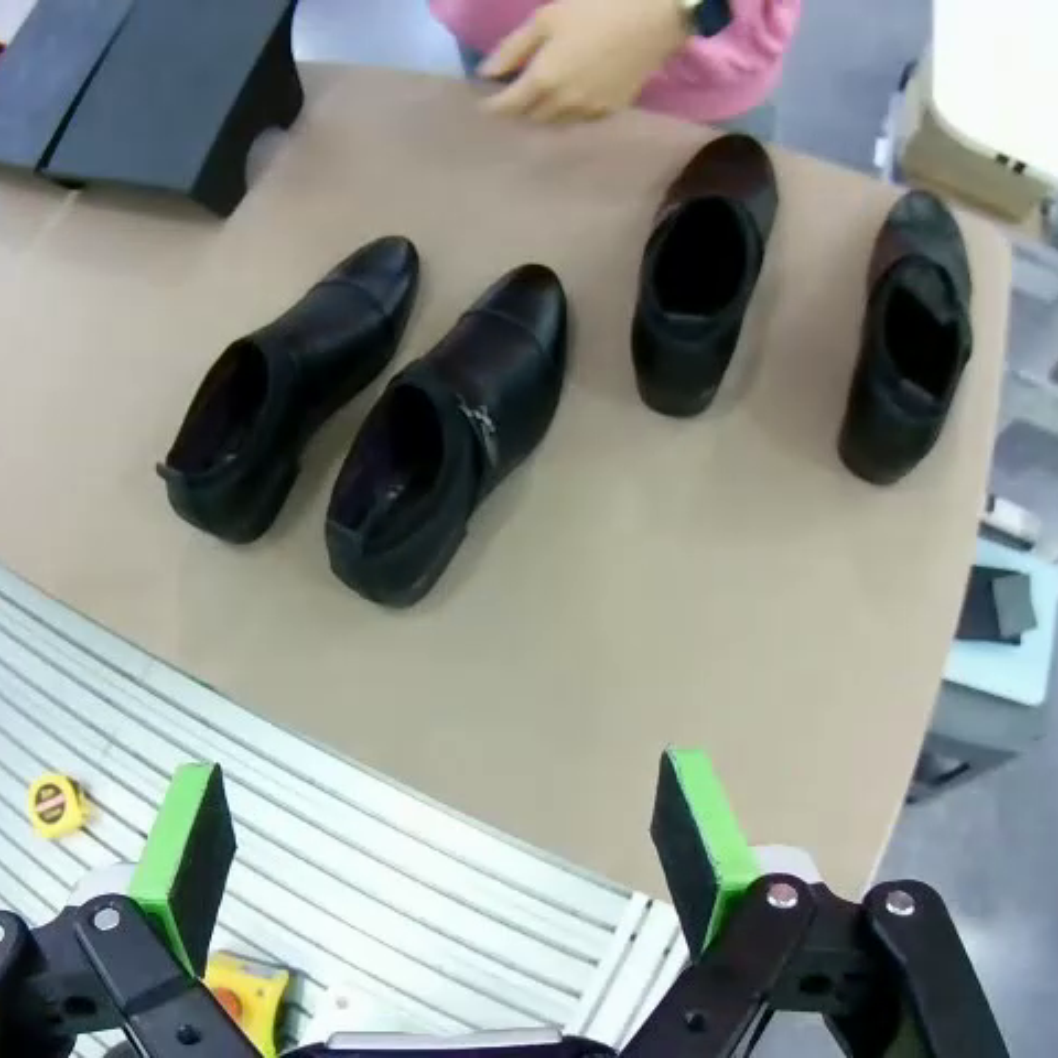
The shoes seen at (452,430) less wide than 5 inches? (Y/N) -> Y.
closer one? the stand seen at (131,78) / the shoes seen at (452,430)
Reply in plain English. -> Between the stand seen at (131,78) and the shoes seen at (452,430), the one closer to the camera is the shoes.
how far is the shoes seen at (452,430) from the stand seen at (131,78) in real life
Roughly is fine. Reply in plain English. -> The Euclidean distance from the stand seen at (131,78) to the shoes seen at (452,430) measures 55 centimeters.
